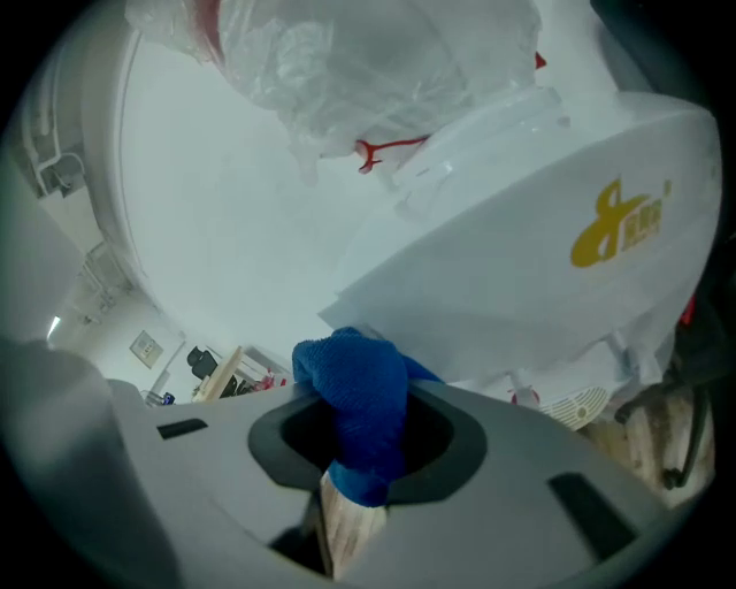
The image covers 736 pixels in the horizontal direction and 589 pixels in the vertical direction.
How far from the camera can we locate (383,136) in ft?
0.332

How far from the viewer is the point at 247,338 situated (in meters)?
1.008

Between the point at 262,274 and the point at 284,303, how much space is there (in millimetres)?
132

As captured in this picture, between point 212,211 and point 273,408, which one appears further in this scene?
point 212,211

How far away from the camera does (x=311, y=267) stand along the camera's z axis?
454 mm

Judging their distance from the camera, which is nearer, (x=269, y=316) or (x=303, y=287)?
(x=303, y=287)

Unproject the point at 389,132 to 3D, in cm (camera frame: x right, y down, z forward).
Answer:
(1.7, -11.3, 9.9)

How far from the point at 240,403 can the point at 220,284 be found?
34.07 inches

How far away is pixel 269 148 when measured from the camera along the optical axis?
269 mm

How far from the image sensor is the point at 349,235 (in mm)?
365

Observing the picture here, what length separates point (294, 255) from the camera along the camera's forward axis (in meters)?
0.441

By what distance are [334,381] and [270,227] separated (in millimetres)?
447

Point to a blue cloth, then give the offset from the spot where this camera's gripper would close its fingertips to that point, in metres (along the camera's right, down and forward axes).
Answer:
(357, 396), offset (0.003, -0.006, -0.037)

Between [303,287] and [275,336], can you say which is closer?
[303,287]

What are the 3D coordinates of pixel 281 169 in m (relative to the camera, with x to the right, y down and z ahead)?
(-0.176, -0.251, 0.297)

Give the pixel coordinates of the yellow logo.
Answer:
(619, 219)

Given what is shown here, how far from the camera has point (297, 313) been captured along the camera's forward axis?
625mm

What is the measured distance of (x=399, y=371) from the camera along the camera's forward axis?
0.265 ft

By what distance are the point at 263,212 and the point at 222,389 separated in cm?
112.4
